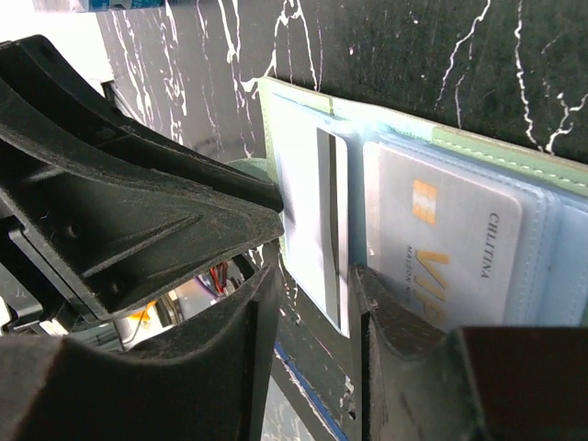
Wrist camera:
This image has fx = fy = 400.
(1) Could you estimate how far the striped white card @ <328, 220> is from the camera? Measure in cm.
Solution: 14.9 centimetres
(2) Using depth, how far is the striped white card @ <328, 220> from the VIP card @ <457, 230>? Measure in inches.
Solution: 2.4 inches
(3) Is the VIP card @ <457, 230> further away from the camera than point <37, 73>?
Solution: No
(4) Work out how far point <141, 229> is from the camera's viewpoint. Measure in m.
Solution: 0.162 metres
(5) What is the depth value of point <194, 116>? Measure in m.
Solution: 0.290 metres
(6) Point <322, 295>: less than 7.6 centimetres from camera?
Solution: No
